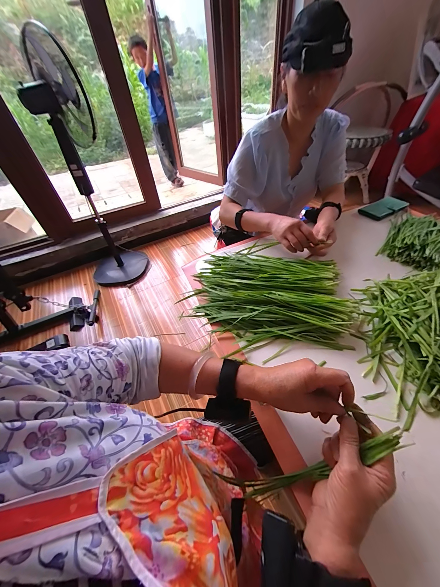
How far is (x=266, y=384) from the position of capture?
30.5cm

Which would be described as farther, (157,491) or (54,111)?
(54,111)

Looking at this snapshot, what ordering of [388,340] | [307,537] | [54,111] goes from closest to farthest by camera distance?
[307,537], [388,340], [54,111]

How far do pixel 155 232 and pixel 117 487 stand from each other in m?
2.012

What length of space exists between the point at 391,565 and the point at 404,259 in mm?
578

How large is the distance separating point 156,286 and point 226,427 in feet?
4.186

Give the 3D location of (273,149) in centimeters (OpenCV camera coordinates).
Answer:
(17.2, -46.7, 73.7)

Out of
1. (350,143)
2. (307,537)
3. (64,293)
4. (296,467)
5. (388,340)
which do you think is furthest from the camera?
(350,143)

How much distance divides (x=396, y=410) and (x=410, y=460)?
0.213ft

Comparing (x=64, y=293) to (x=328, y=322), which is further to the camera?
(x=64, y=293)

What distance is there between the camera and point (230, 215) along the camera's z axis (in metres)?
0.744

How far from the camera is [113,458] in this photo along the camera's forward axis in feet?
0.702

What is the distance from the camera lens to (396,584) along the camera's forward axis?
248 millimetres

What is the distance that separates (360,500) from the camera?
24.0 centimetres

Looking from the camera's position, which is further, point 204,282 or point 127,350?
point 204,282

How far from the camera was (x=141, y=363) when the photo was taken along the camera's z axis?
329mm

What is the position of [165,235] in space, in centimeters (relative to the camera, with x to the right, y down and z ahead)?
(-50.7, -54.7, 213.0)

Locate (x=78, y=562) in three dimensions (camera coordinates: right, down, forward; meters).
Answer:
(-0.094, 0.179, 0.151)

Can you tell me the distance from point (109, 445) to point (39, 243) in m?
2.117

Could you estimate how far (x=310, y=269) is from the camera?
0.532 metres

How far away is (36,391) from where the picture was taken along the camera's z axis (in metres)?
0.208

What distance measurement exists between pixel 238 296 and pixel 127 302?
4.219ft

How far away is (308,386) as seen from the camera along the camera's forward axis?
0.290 metres
